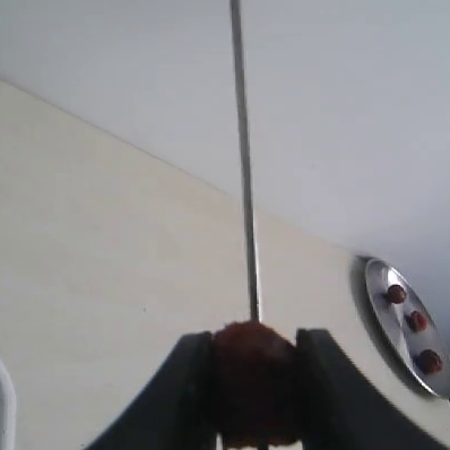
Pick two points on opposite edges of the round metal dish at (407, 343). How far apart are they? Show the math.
Physical size ≈ 20.3 cm
Opposite edges: (373, 259), (443, 397)
Apparent size = √((443 − 373)² + (397 − 259)²) = 155 px
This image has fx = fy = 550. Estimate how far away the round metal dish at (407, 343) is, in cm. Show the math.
Distance from the camera = focal length × physical size ÷ apparent size = 550 × 20.3 ÷ 155 = 72.0 cm
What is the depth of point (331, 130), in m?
0.547
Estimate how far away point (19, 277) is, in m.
0.326
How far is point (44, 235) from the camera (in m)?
0.358
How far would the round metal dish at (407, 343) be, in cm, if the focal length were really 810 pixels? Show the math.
Distance from the camera = focal length × physical size ÷ apparent size = 810 × 20.3 ÷ 155 = 106.1 cm
